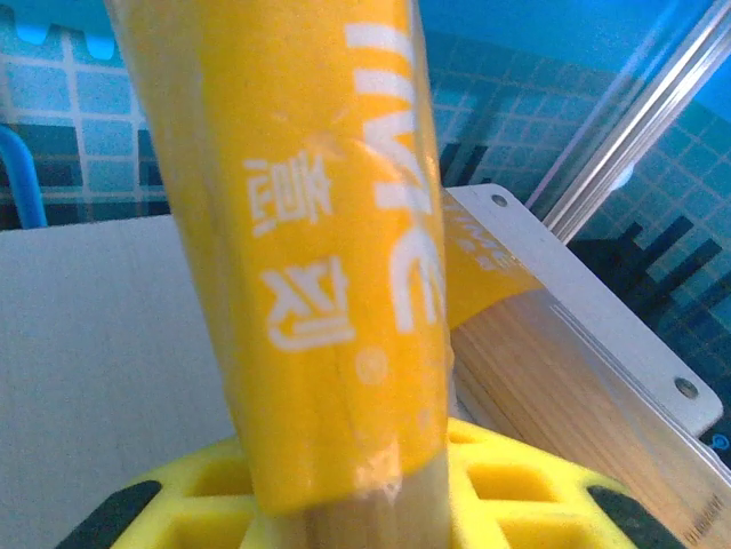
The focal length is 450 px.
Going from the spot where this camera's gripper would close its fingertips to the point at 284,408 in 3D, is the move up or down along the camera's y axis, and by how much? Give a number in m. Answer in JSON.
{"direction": "up", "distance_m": 0.019}

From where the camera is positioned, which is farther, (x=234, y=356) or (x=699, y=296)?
(x=699, y=296)

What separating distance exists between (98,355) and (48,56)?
0.781 feet

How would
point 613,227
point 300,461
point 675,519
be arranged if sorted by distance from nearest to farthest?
point 300,461, point 675,519, point 613,227

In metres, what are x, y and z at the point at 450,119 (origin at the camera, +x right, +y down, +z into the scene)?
(0.089, -0.161, 0.465)

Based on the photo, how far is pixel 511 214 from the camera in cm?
31.2

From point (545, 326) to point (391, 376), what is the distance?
0.523 feet

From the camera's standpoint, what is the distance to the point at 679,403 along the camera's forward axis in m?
0.231

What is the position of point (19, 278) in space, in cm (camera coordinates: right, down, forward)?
(-12.6, 0.2, 16.1)

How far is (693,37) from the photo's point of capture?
49.8cm

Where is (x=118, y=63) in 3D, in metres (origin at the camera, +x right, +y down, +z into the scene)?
(-0.168, -0.143, 0.300)

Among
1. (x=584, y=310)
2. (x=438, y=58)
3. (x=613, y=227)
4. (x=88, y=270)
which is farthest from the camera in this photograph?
(x=613, y=227)

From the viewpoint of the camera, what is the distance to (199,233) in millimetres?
55

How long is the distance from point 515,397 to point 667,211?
21.30 inches

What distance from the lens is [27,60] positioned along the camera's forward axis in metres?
0.278

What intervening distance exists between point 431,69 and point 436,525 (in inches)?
16.57

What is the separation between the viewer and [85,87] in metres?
0.302

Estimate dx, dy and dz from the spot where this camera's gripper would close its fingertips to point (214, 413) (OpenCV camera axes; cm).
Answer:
(-5.3, 1.3, 5.8)

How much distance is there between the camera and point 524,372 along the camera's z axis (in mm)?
175

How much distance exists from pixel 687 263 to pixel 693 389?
1.311 ft

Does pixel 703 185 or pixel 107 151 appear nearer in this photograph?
pixel 107 151

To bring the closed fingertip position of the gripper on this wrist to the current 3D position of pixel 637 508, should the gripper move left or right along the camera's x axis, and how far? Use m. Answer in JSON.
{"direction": "right", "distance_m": 0.034}

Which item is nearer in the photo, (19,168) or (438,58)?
(19,168)

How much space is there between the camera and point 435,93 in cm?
43.1

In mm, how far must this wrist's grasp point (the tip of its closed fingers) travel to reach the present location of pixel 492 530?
42

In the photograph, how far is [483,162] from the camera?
1.766ft

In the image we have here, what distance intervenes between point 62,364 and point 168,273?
0.171 ft
